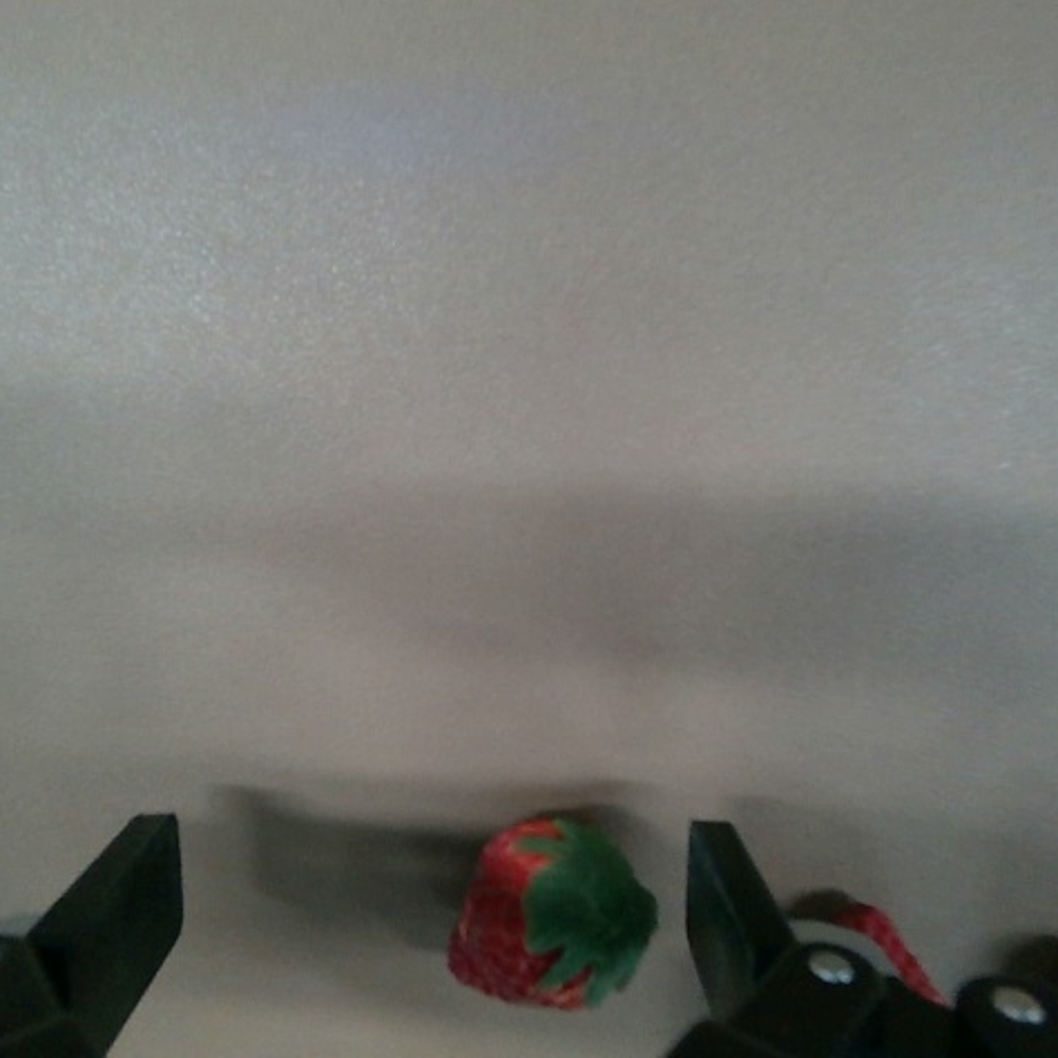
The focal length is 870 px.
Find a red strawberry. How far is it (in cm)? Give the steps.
Pixel: (554, 929)
Edge pixels: (527, 1004), (590, 829)
Apparent span = √((590 − 527)² + (1004 − 829)²) = 186 px
Real span ≈ 3.0 cm
Depth = focal length × real span ÷ apparent span = 870 × 3.0 ÷ 186 = 14.0 cm
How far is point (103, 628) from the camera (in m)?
0.160
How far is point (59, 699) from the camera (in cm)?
16.2
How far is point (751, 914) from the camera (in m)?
0.117
